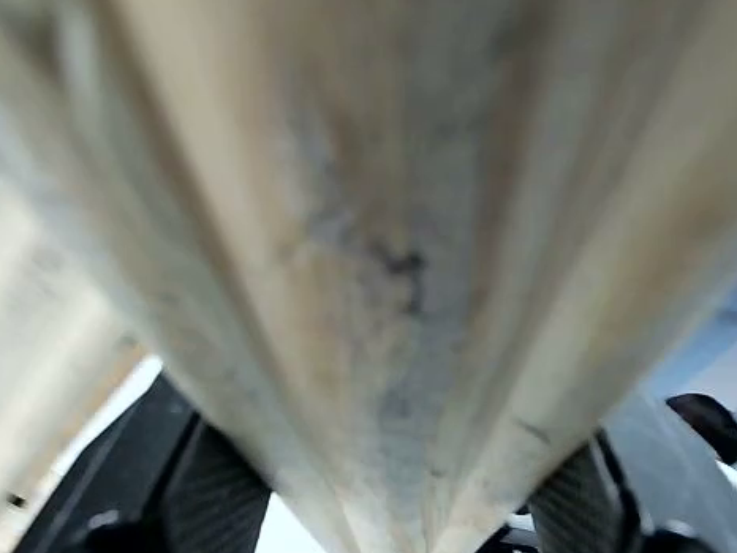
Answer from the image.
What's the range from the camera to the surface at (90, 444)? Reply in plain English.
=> I'd estimate 6 cm.
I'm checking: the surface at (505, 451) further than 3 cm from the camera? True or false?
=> true
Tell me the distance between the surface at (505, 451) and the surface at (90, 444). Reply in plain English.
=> I get 5 cm.
